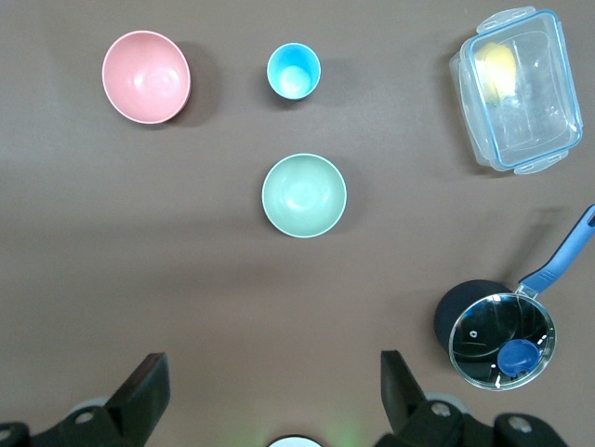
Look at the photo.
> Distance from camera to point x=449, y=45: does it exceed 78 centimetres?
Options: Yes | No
No
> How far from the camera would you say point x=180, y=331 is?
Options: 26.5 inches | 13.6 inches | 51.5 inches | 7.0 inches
26.5 inches
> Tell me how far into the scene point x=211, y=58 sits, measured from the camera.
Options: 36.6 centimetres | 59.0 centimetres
59.0 centimetres
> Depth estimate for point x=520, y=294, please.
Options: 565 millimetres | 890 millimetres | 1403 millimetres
565 millimetres
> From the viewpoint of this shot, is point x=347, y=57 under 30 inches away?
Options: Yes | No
Yes
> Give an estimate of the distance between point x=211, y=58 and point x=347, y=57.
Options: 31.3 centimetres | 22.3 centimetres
22.3 centimetres
